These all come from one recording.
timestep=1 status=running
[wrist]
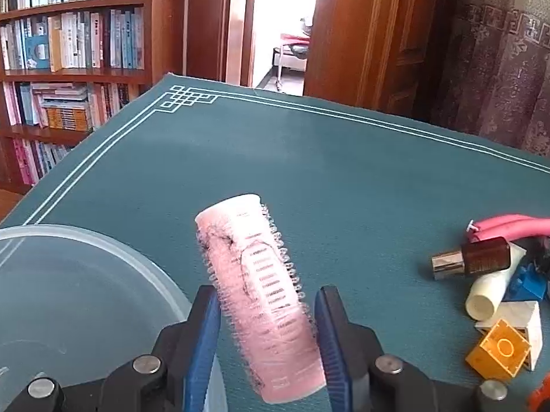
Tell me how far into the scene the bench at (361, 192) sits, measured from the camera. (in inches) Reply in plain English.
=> The depth is 12.4 inches.
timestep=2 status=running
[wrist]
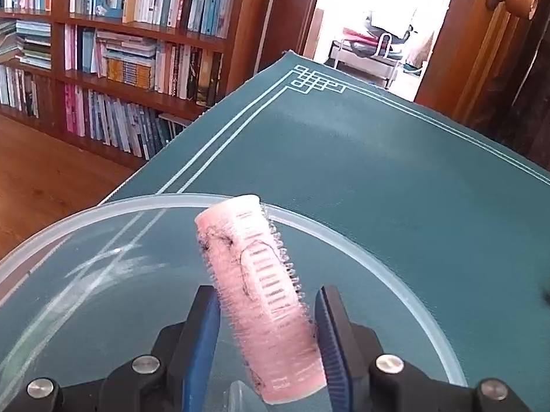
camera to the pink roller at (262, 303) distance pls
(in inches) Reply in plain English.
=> That's 4.5 inches.
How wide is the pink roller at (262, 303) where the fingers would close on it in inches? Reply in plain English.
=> I'd put it at 1.0 inches.
